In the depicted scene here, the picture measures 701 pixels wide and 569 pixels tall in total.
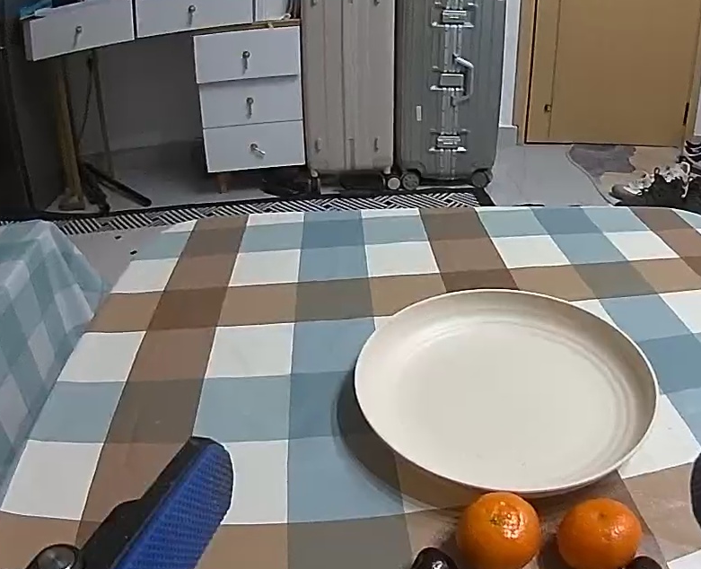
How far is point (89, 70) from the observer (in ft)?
6.492

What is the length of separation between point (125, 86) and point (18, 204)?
0.660 metres

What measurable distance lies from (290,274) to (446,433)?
24.6 centimetres

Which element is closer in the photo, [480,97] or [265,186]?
[480,97]

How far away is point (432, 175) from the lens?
1857mm

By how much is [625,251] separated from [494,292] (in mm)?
206

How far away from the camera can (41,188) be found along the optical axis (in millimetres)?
1865

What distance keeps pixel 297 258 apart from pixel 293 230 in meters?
0.064

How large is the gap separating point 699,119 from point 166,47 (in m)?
2.508

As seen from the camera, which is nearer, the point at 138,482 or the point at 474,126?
the point at 138,482

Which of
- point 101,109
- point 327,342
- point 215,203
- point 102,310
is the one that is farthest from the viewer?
point 101,109

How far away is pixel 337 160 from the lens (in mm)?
1846

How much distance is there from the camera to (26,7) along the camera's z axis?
1.566 meters

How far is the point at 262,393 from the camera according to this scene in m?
0.382

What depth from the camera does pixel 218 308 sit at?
481 mm

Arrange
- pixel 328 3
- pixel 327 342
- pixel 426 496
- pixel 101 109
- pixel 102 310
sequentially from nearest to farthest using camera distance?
pixel 426 496, pixel 327 342, pixel 102 310, pixel 328 3, pixel 101 109

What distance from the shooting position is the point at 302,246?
570 millimetres

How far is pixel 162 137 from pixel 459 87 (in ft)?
4.209

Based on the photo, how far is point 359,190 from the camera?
73.97 inches

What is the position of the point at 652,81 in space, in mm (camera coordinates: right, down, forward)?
(1387, -980, 2198)

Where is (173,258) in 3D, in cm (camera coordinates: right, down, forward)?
(-18.9, -2.7, 56.7)

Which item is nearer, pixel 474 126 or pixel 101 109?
pixel 474 126

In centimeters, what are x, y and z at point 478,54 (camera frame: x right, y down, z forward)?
(39.1, -74.7, 164.3)
